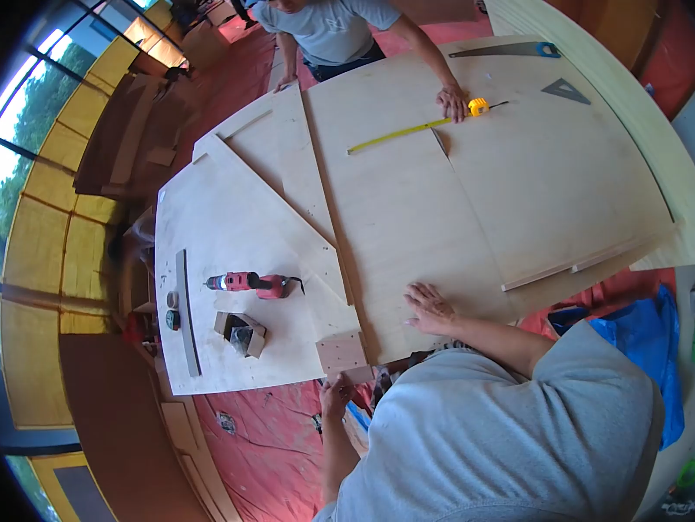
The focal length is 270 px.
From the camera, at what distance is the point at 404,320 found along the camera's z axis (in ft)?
2.459

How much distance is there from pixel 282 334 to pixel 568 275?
0.935m

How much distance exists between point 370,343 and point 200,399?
1939 millimetres

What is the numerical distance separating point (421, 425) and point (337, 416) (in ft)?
1.417

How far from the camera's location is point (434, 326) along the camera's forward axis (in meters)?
0.638

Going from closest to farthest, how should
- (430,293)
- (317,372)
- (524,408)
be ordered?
(524,408) < (430,293) < (317,372)

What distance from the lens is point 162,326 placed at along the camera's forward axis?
1090 millimetres

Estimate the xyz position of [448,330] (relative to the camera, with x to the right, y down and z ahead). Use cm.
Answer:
(24.1, 16.6, 59.4)

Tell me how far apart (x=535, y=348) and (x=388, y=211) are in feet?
1.988

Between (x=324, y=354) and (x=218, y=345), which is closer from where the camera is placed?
(x=324, y=354)

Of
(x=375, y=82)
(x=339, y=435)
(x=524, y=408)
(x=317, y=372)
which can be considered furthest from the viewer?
(x=375, y=82)

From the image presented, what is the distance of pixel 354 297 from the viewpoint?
2.686 ft

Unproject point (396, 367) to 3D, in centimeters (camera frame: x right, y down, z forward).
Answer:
(15.2, 33.8, 79.8)

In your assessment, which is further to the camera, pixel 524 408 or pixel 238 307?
pixel 238 307

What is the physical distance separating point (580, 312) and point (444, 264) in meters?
1.091

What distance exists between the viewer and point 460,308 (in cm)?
70.0

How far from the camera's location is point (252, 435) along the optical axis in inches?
66.50

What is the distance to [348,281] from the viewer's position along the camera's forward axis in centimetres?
83.5

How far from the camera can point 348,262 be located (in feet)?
2.801

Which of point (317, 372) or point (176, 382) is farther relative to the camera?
point (176, 382)

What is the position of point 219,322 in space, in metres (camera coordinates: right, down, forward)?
(-0.472, 0.220, 0.883)

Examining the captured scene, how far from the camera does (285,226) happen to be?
35.54 inches

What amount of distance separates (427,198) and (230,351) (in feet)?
3.000
